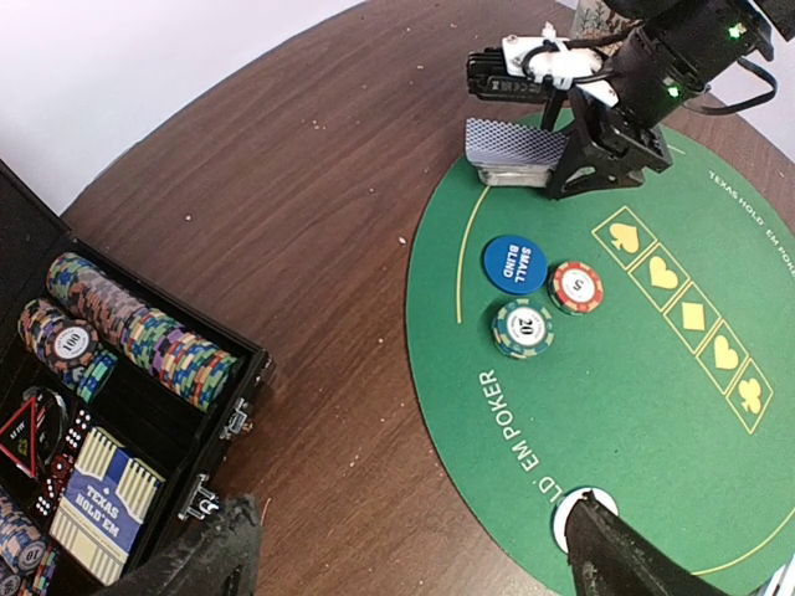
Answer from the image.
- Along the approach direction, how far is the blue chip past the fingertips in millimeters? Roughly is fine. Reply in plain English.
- Still 226 millimeters.
